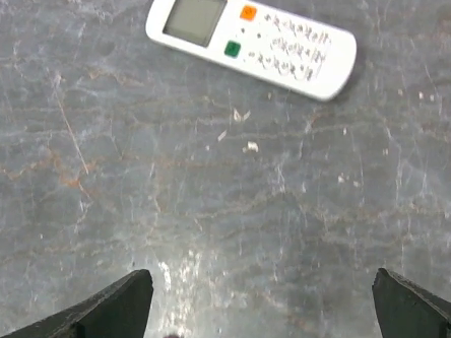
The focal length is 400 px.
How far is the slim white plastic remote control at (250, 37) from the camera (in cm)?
27.5
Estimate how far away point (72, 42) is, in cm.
30.1
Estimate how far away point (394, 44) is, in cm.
26.9
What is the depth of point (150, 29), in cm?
27.1
